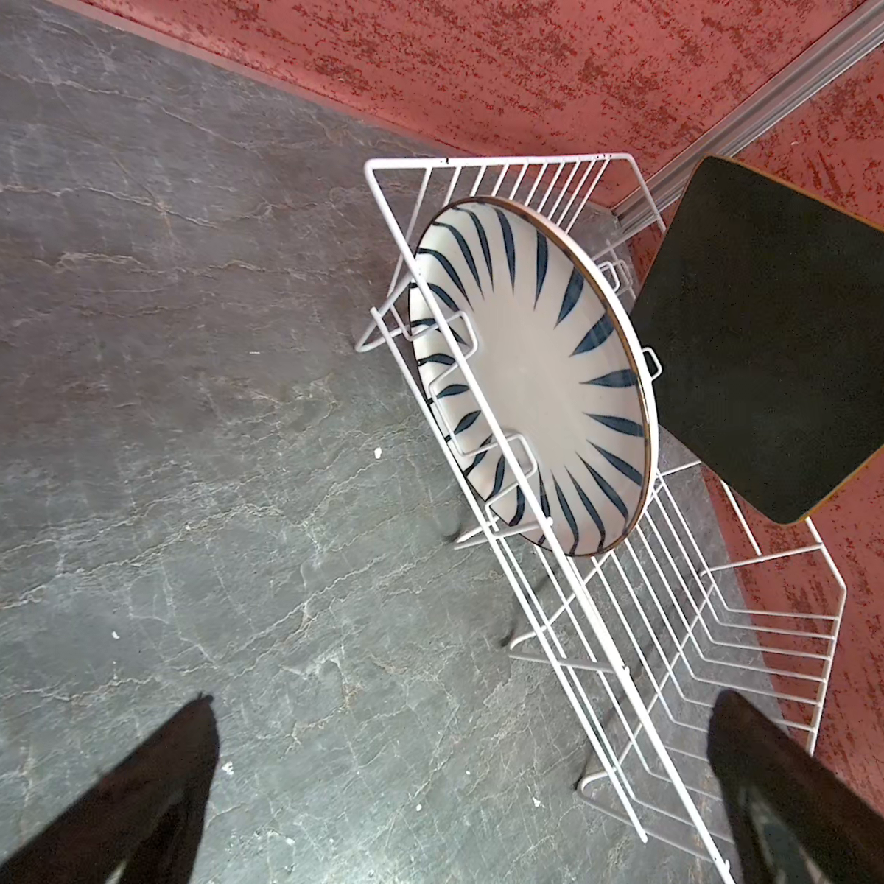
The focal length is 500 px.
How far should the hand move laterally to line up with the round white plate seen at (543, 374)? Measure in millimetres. Roughly 48 mm right for the round white plate seen at (543, 374).
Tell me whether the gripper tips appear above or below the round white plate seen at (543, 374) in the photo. In the photo, the gripper tips are below the round white plate seen at (543, 374).
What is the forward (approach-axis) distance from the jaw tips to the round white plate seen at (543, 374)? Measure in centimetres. Around 20.3 cm forward.
